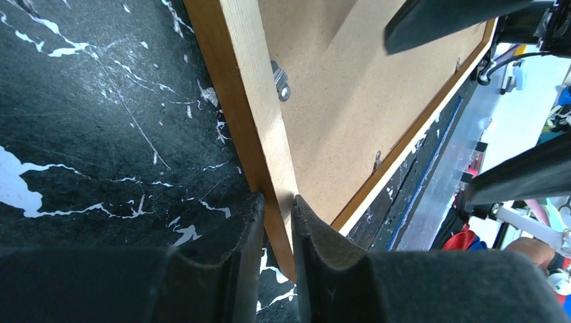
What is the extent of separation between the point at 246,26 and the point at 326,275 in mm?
81

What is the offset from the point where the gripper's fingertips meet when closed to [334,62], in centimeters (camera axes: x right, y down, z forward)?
(3.1, -7.2, 0.4)

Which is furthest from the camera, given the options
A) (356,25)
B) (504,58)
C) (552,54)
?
(504,58)

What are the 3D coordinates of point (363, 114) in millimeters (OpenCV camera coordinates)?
(57, -34, 198)

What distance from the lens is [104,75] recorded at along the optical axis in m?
0.09

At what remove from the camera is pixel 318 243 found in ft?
0.27

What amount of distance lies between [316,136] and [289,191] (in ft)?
0.13

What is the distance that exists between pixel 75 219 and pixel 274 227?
0.10m

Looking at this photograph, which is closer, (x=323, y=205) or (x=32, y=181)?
(x=32, y=181)

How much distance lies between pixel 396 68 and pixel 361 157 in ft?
0.23

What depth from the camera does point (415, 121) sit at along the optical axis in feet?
0.95

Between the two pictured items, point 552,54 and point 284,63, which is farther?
point 552,54

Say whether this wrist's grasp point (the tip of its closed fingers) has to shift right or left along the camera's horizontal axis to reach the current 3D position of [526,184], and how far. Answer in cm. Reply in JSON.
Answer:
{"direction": "right", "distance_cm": 7.2}

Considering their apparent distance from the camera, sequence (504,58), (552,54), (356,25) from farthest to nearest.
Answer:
(504,58) → (552,54) → (356,25)

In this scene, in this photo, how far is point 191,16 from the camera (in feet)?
0.32

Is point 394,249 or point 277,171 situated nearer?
point 277,171

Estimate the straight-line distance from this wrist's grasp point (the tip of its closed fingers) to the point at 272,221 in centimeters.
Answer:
1.5

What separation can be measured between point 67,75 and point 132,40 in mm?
21

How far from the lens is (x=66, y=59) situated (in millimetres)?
77

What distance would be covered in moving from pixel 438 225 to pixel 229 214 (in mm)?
834

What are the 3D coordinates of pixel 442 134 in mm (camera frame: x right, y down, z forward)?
(261, -49, 467)

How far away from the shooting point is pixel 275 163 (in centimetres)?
12.8

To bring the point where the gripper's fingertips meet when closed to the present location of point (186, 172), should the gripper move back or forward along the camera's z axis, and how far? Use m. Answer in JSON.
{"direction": "back", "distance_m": 0.031}

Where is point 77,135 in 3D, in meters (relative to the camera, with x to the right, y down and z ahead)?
(-0.060, -0.008, 0.085)

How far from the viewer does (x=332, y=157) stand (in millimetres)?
185

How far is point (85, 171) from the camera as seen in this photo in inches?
3.53

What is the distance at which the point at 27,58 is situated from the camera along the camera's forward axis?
0.07m
